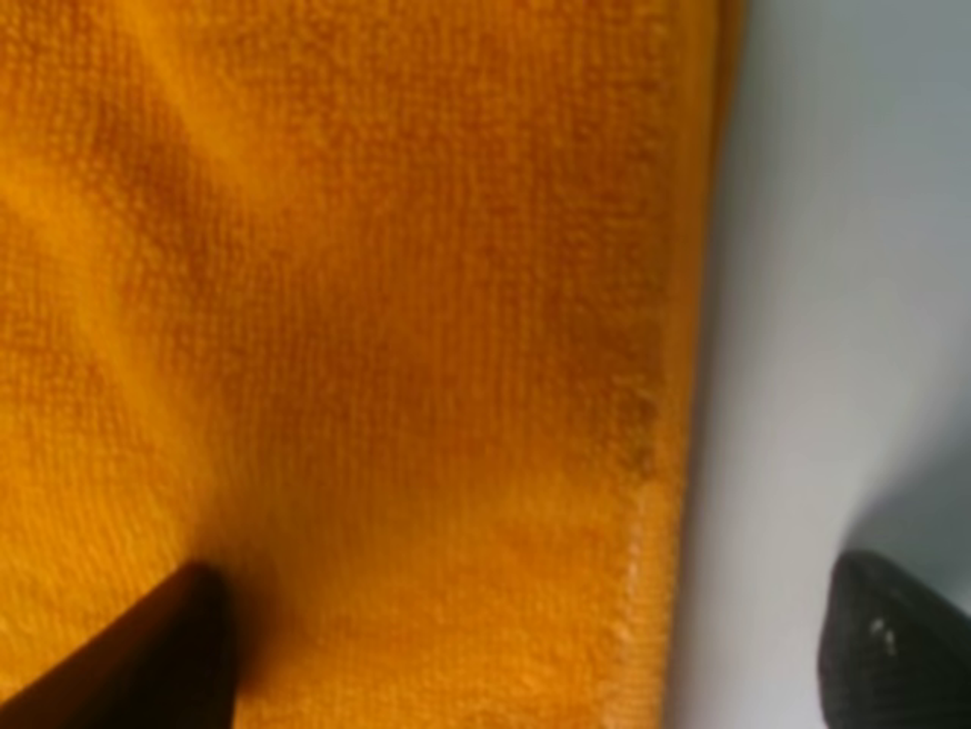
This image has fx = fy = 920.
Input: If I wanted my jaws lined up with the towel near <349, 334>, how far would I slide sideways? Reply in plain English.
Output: In the left-right direction, the towel near <349, 334> is displaced from the claw by 1.9 centimeters left.
